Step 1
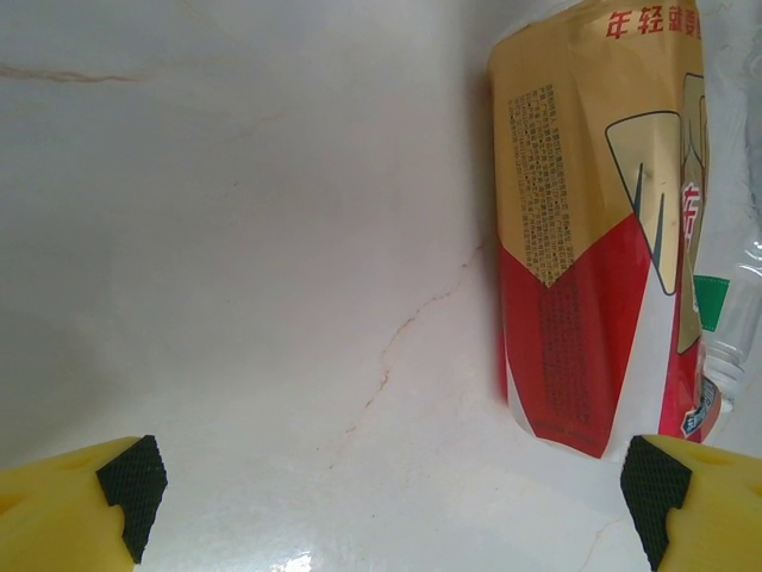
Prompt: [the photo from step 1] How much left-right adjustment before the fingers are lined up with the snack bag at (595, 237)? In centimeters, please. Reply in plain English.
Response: It's 6.1 cm to the right.

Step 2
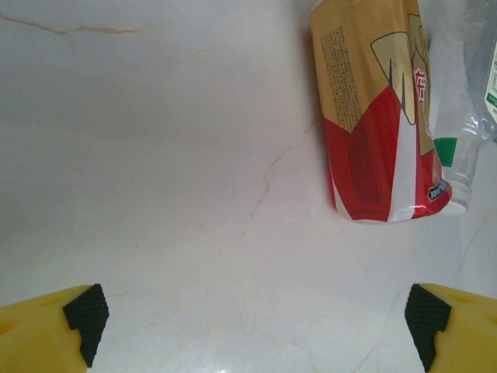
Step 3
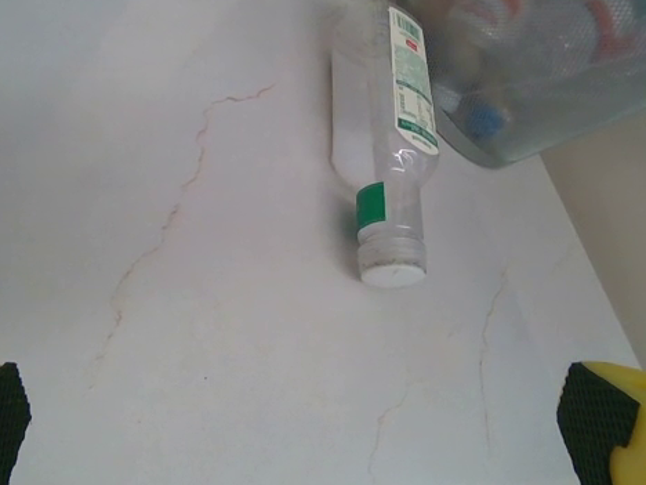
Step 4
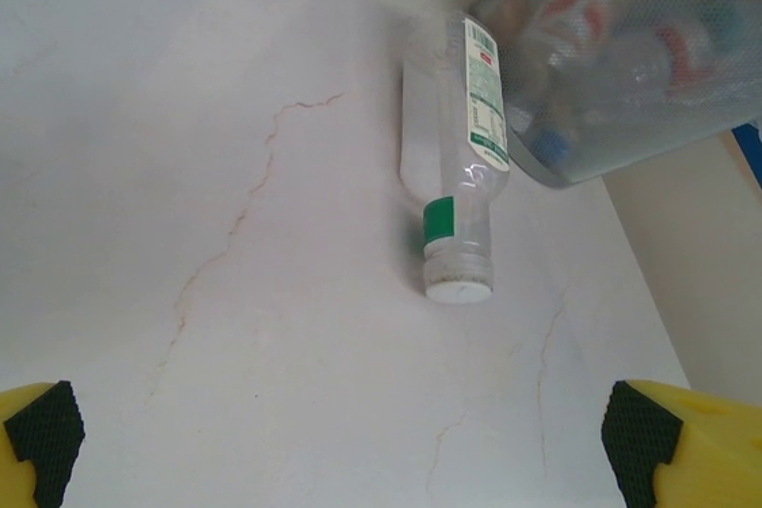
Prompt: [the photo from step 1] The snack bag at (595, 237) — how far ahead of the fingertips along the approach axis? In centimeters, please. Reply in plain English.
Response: The snack bag at (595, 237): 6.0 cm.

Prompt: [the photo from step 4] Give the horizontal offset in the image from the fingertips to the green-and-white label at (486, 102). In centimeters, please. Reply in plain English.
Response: 9.9 cm to the right.

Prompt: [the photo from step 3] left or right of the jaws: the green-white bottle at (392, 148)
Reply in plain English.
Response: Right, that's it.

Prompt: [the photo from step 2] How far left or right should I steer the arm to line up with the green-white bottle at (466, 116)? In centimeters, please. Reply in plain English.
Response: Just about 17.6 cm to the right.

